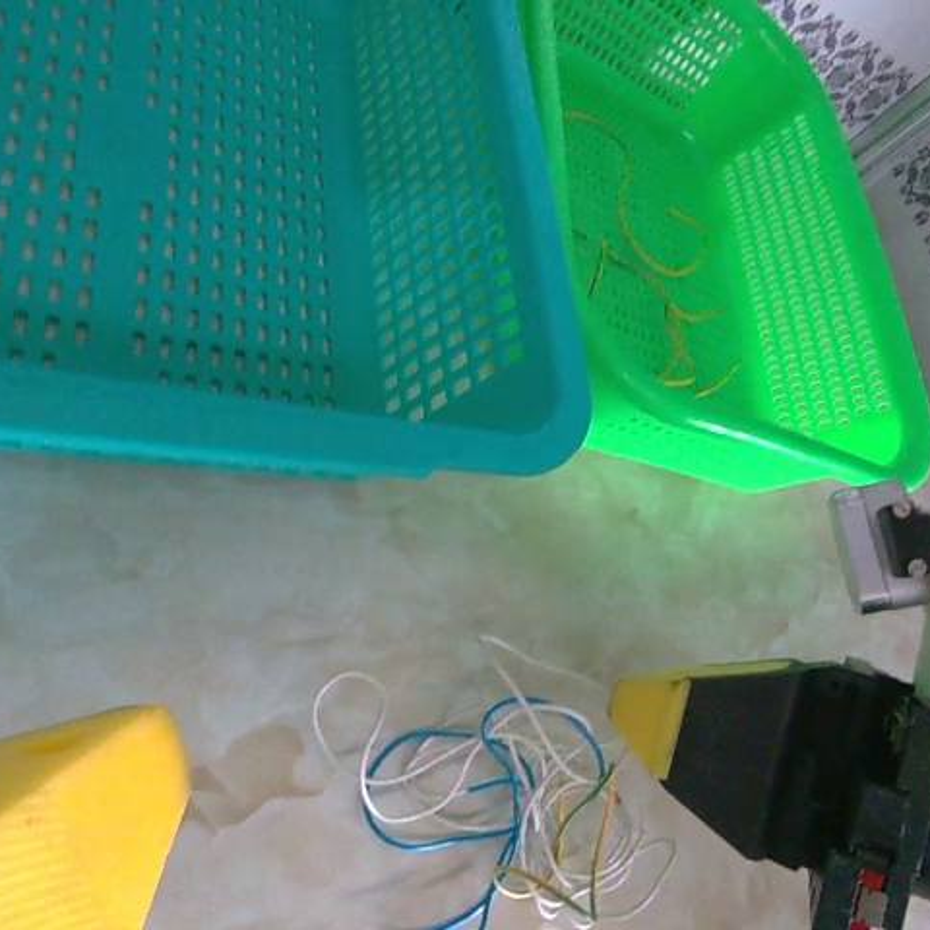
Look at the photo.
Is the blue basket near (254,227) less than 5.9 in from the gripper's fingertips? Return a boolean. false
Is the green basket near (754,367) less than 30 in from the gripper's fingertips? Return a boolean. true
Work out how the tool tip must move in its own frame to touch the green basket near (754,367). 5.0 in right, then 3.5 in down, then 16.4 in forward
